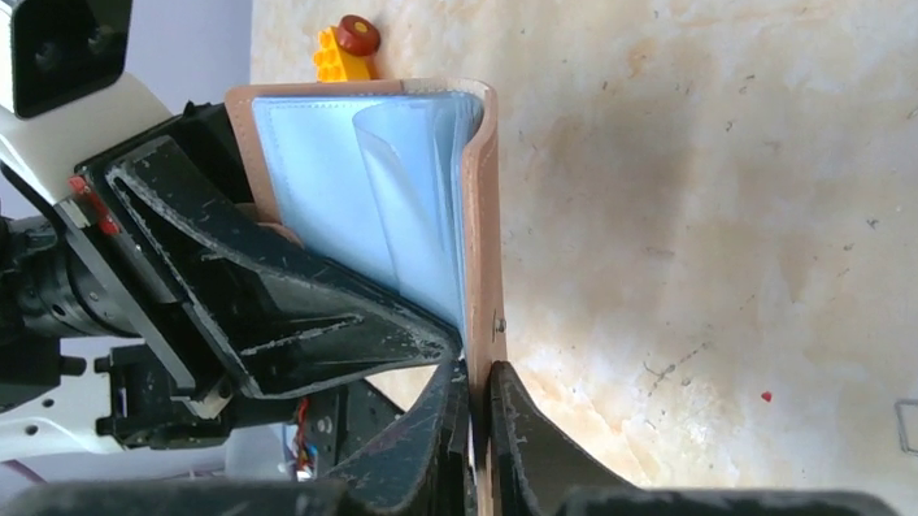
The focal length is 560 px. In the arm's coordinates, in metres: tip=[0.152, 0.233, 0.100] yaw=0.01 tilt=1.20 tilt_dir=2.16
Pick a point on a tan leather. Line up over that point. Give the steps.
Tan leather: pixel (479, 358)
Spot straight below the gripper: (683, 355)
Gap right in the picture ≈ 0.013 m, after correcting for the viewing angle (in raw pixels, the point is left of the landing spot)
Gap up in the picture ≈ 0.004 m
Picture right, in the arm's axes = (cos(yaw), sin(yaw)) = (cos(0.01), sin(0.01)) = (1.000, 0.010)
Picture up, in the arm's axes = (-sin(yaw), cos(yaw)) = (-0.010, 1.000)
Move = gap right × picture right + gap up × picture up = 0.013 × (1.000, 0.010) + 0.004 × (-0.010, 1.000) = (0.013, 0.004) m
New position = tip + move = (0.152, 0.233) + (0.013, 0.004) = (0.165, 0.237) m
Distance to move = √(0.013² + 0.004²) = 0.014 m
Lined up already (within 0.02 m)? 0.014 < 0.02, so yes
